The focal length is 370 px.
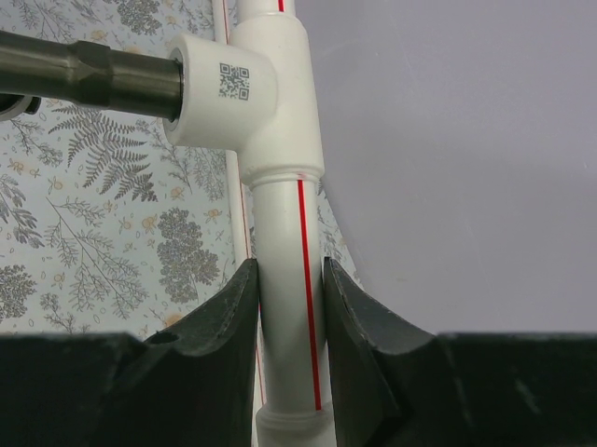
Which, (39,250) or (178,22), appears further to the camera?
(178,22)

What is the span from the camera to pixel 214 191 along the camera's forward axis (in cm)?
54.9

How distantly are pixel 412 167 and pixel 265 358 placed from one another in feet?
1.614

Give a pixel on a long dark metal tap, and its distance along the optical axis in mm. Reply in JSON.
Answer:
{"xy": [84, 74], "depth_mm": 106}

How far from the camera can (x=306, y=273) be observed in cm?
13.1

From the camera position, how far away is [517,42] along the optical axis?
415 millimetres

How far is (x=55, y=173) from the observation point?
1.386ft

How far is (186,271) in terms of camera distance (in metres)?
0.504

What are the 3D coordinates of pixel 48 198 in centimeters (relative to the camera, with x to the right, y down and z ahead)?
(-28.4, -3.0, 41.5)

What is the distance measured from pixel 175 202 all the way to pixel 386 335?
476mm

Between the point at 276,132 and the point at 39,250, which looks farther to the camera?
the point at 39,250

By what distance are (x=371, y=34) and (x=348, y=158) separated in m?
0.197

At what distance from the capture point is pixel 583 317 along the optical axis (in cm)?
48.6

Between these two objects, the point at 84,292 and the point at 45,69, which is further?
the point at 84,292

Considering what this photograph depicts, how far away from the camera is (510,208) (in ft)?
1.616

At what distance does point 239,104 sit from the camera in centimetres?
12.2

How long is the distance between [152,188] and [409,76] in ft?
1.276

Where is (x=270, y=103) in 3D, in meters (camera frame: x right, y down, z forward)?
(-0.010, -0.043, 0.129)

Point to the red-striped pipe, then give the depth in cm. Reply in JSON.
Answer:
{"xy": [284, 214], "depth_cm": 13.1}
